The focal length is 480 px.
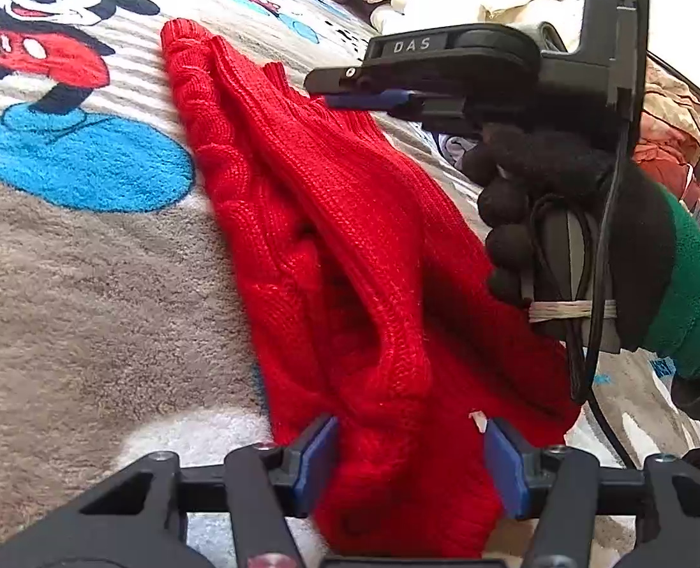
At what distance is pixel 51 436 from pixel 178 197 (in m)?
0.131

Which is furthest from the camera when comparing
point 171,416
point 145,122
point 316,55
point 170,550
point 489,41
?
point 316,55

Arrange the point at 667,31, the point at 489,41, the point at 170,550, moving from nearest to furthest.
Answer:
1. the point at 170,550
2. the point at 489,41
3. the point at 667,31

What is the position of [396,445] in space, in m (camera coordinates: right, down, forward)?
(0.014, 0.052, 0.147)

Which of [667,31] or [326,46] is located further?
[667,31]

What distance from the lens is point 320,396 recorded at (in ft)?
0.524

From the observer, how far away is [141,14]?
33.4cm

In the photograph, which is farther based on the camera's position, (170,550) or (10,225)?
(10,225)

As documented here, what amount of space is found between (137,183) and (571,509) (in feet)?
0.671

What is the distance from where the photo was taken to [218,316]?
0.585ft

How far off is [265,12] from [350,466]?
0.674 metres

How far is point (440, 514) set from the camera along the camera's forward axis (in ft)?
0.499

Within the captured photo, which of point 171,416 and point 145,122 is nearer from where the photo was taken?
point 171,416

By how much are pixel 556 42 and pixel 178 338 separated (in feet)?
2.071

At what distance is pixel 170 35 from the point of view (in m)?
0.294

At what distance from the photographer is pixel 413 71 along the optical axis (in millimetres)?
212

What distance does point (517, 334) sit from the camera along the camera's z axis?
0.826 feet

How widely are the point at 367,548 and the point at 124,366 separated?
0.096m

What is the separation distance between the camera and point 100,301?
146mm

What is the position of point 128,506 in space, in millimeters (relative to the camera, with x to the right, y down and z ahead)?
(-44, 41, 77)

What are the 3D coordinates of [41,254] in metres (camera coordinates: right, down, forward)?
(-0.109, -0.012, 0.142)

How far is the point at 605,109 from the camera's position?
0.180 metres

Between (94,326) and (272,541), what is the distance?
0.349ft
